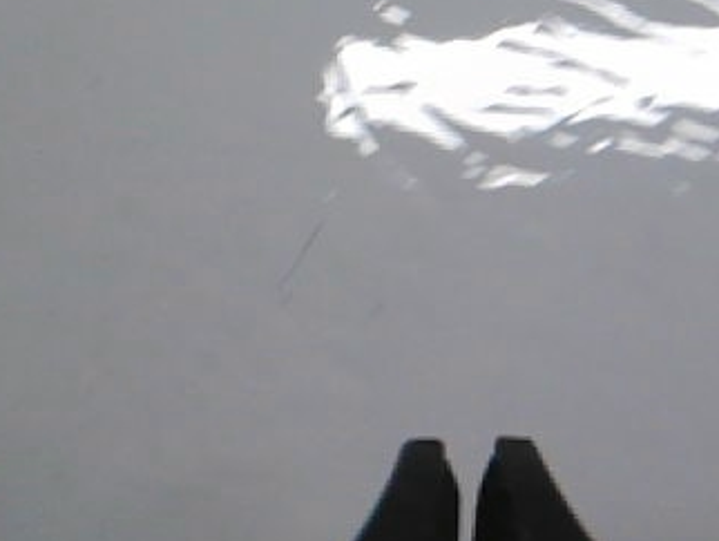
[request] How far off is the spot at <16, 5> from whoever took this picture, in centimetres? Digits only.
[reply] 23.1
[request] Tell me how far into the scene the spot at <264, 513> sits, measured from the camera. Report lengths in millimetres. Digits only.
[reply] 211
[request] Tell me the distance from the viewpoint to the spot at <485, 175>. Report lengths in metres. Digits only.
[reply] 0.229
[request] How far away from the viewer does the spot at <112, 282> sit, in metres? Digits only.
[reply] 0.220
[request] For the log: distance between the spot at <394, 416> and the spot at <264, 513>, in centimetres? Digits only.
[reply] 3.0
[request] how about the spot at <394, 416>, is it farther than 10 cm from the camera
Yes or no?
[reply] Yes.
